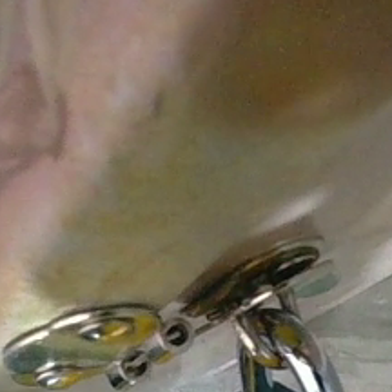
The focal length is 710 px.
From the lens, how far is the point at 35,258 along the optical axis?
0.217 ft

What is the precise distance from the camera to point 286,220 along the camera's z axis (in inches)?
2.83

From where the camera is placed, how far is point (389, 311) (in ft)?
0.450

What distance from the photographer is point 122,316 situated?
79 millimetres

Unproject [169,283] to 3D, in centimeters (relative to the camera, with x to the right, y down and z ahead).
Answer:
(-0.3, 0.9, 7.7)

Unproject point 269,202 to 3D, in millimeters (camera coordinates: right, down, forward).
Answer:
(7, 1, 67)

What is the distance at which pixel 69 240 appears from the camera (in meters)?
0.063

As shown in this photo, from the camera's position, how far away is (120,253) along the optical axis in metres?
0.067

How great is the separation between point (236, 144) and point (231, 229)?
15mm

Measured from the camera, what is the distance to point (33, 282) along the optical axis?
0.228ft

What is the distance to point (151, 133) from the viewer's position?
0.173 feet

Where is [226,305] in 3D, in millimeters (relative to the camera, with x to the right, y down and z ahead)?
(4, 13, 85)

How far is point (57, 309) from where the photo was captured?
0.075 metres
